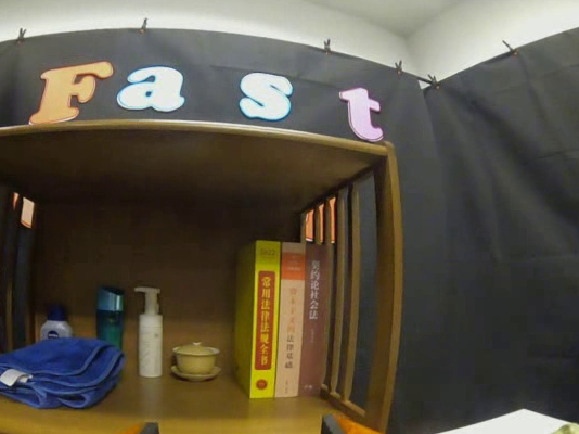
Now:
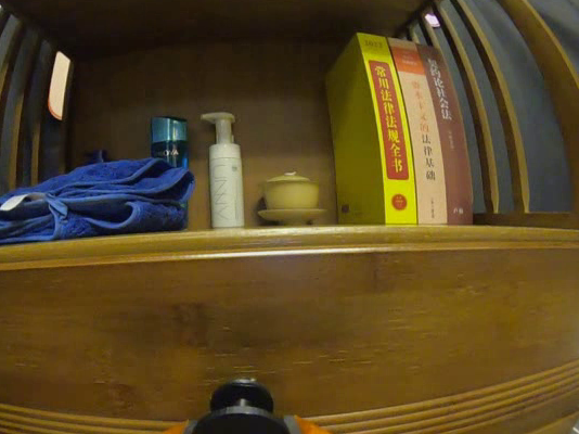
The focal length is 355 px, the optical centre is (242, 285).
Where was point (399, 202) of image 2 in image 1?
[261, 384]
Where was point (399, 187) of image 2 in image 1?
[263, 374]
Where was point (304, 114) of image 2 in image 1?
[217, 281]
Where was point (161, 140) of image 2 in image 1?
[104, 309]
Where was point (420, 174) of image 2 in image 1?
[280, 365]
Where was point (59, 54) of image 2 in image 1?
[25, 200]
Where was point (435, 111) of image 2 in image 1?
[304, 312]
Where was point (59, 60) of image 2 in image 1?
[25, 204]
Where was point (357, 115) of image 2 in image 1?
[247, 309]
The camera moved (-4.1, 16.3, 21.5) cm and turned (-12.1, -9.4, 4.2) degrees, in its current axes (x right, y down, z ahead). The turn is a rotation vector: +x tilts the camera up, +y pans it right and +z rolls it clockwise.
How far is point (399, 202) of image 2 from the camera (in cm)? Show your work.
Match in image 1: (261, 384)
Lens distortion: too large to triangulate
Estimated depth ≈ 35.7 cm
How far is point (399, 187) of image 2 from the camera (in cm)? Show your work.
Match in image 1: (263, 374)
Lens distortion: too large to triangulate
Estimated depth ≈ 35.4 cm
